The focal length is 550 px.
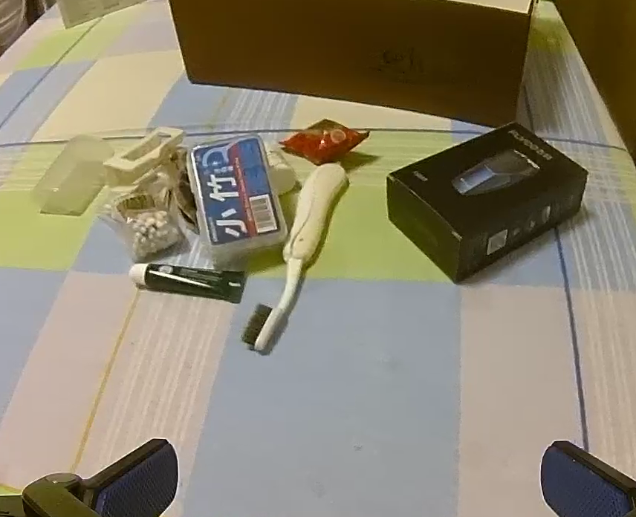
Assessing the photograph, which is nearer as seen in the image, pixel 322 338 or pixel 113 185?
pixel 322 338

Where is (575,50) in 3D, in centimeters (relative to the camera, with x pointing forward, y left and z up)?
(56.1, -29.0, 24.7)

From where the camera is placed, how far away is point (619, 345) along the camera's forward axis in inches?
12.48

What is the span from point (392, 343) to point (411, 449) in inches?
2.78

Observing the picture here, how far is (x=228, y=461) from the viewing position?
0.300m

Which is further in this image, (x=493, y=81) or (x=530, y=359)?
(x=493, y=81)

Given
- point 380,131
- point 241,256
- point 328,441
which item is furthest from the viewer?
point 380,131

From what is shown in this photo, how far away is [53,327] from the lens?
37.4 centimetres

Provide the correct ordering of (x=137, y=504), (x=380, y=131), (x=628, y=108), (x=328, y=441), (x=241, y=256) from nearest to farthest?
(x=137, y=504), (x=328, y=441), (x=241, y=256), (x=380, y=131), (x=628, y=108)

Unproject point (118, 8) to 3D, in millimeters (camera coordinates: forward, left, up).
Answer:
(746, 305, 382)

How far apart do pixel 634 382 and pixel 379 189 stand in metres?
0.235

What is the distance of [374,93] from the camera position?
499 mm

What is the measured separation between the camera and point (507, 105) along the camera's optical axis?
1.508ft

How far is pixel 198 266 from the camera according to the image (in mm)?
392

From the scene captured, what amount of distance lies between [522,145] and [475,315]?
0.455 ft

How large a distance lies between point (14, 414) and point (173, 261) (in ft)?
0.523

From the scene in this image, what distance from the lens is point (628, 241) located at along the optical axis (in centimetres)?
37.4

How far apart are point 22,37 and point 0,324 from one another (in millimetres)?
598

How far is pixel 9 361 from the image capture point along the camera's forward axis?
356 mm

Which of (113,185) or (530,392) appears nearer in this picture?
(530,392)

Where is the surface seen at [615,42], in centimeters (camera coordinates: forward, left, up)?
(84.0, -51.9, 40.0)

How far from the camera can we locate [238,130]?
50.2 centimetres

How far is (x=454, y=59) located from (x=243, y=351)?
296 mm
